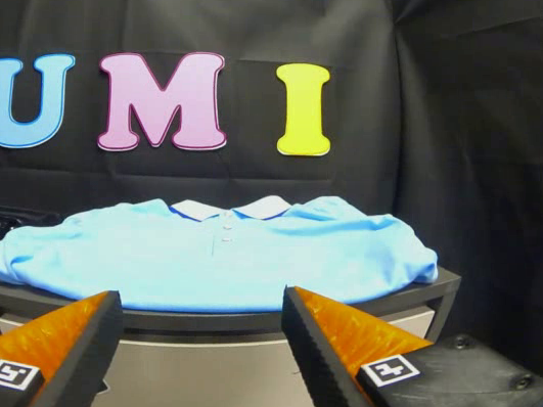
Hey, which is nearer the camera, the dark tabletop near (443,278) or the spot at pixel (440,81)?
the dark tabletop near (443,278)
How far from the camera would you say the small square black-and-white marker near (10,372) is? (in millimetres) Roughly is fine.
about 58mm
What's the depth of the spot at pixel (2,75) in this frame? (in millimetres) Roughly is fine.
about 656mm
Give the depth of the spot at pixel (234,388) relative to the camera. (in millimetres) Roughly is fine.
about 219mm
